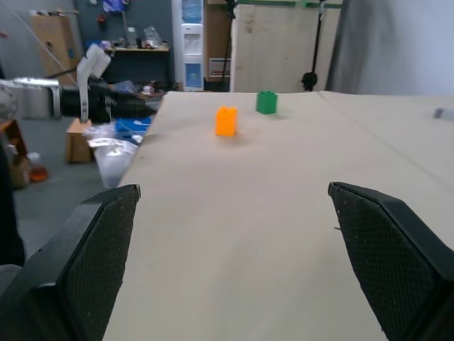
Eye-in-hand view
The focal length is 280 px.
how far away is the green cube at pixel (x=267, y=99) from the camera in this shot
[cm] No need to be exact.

Looks like 56 cm.

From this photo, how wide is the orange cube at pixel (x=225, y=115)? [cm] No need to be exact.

It measures about 3 cm.

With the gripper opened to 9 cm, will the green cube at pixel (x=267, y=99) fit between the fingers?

Yes

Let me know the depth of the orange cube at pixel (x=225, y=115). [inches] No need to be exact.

About 18 in.

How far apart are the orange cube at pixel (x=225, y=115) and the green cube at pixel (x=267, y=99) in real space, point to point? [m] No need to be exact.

Close to 0.15 m.

